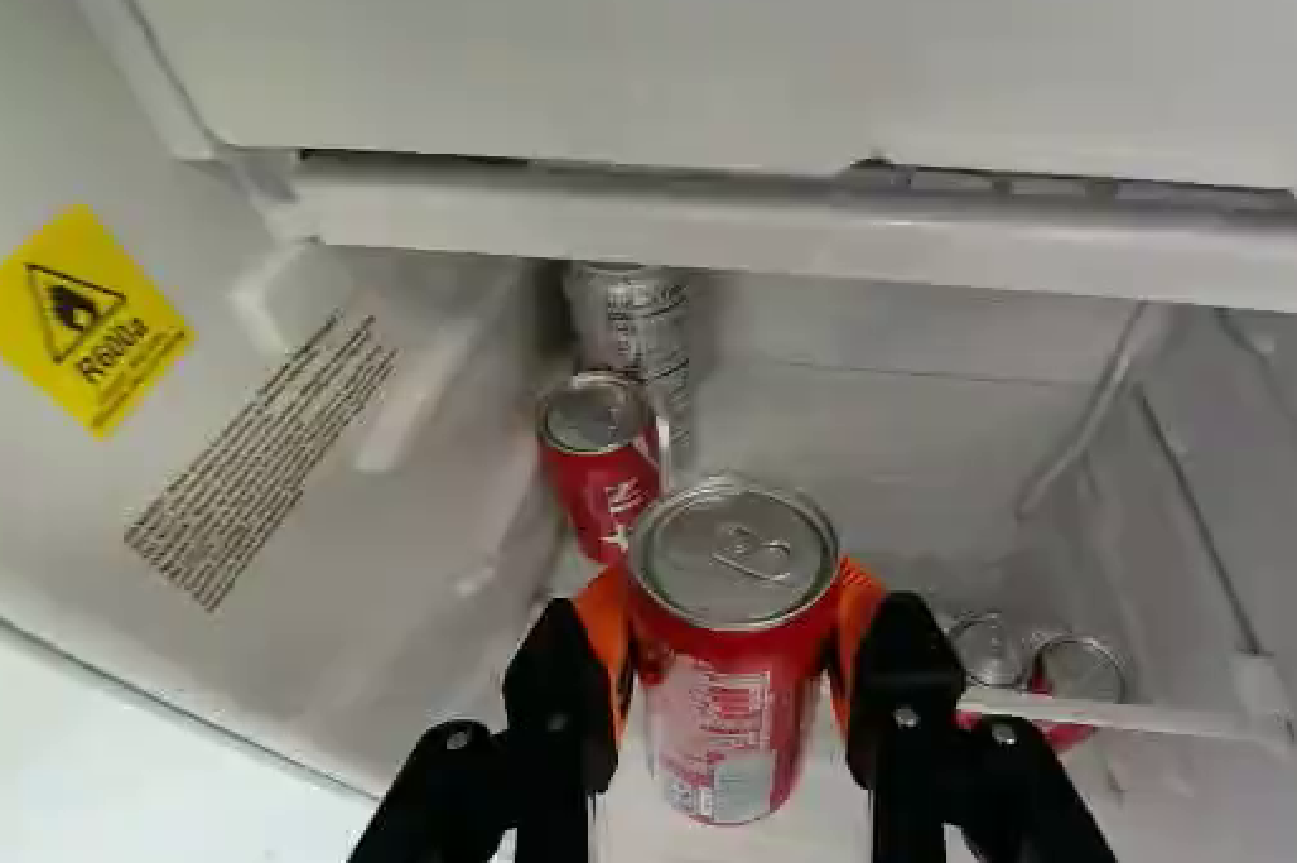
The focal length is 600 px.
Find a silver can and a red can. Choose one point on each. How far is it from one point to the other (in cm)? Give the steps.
Silver can: pixel (627, 309), depth ≈ 29.7 cm
Red can: pixel (735, 558), depth ≈ 16.4 cm
Gap across the image ≈ 11.6 cm
Depth gap = 29.7 - 16.4 = 13.3 cm
Distance = sqrt(gap across the image^2 + depth gap^2) = sqrt(11.6^2 + 13.3^2) = 17.6 cm
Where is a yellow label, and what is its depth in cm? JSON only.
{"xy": [44, 331], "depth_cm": 10.6}
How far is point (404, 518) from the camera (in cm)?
21.5
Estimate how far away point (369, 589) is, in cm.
20.1
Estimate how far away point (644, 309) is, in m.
0.30
